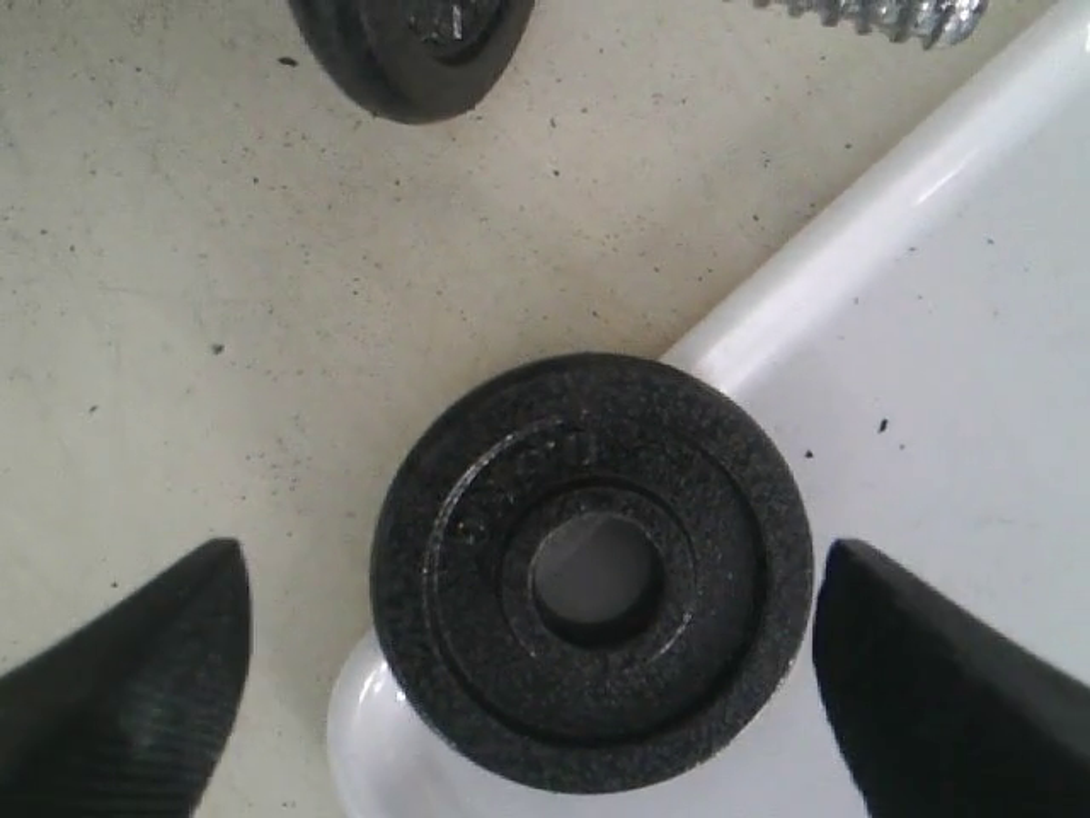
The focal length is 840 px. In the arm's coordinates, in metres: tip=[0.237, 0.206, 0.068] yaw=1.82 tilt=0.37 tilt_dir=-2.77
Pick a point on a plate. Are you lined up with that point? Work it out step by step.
Plate: at (591, 571)
Where the gripper would land: (544, 539)
Error right in the picture ≈ 0.010 m
Error up in the picture ≈ -0.011 m
Picture right, in the arm's axes = (cos(yaw), sin(yaw)) = (cos(1.82), sin(1.82)) = (-0.247, 0.969)
Picture up, in the arm's axes = (-sin(yaw), cos(yaw)) = (-0.969, -0.247)
Move = error right × picture right + error up × picture up = 0.010 × (-0.247, 0.969) + (-0.011) × (-0.969, -0.247) = (0.008, 0.012) m
Target = tip + move = (0.237, 0.206) + (0.008, 0.012) = (0.245, 0.218) m
Length of the move = √(0.008² + 0.012²) = 0.014 m
Lined up (within 0.02 m)? 0.014 < 0.02, so yes
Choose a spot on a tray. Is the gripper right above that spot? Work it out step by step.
Tray: at (1022, 341)
Where the gripper would land: (544, 539)
Error right in the picture ≈ 0.103 m
Error up in the picture ≈ 0.042 m
Picture right, in the arm's axes = (cos(yaw), sin(yaw)) = (cos(1.82), sin(1.82)) = (-0.247, 0.969)
Picture up, in the arm's axes = (-sin(yaw), cos(yaw)) = (-0.969, -0.247)
Move = error right × picture right + error up × picture up = 0.103 × (-0.247, 0.969) + 0.042 × (-0.969, -0.247) = (-0.066, 0.089) m
Target = tip + move = (0.237, 0.206) + (-0.066, 0.089) = (0.171, 0.295) m
Length of the move = √((-0.066)² + 0.089²) = 0.111 m
Lined up (within 0.02 m)? 0.111 ≥ 0.02, so no
